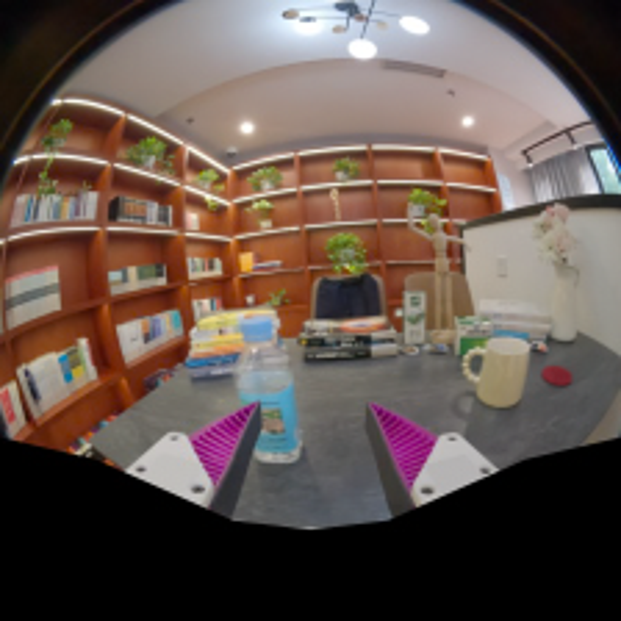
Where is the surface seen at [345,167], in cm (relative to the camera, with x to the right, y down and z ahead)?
(33.7, -144.1, 215.3)

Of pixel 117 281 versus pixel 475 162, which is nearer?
pixel 117 281

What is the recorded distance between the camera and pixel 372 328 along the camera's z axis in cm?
54.7

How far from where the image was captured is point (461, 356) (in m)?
0.43

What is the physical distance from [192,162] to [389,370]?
8.730ft

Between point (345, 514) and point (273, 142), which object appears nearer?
point (345, 514)

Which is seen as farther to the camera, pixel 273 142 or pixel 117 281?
pixel 273 142

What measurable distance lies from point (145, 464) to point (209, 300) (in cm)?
255.5

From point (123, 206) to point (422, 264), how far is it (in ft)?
8.95

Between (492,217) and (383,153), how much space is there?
1.85 metres

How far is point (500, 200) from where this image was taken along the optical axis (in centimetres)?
179.4

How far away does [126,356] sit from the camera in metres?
1.21

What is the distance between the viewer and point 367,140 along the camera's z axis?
210.4 cm

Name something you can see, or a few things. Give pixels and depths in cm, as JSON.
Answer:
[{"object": "grey table", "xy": [347, 417], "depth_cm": 28.7}]

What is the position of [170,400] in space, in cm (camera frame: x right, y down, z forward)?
(-23.9, 15.5, 33.7)

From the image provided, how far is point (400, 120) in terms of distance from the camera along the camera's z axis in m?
1.69

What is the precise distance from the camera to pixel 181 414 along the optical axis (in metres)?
0.30

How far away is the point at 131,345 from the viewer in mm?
1272
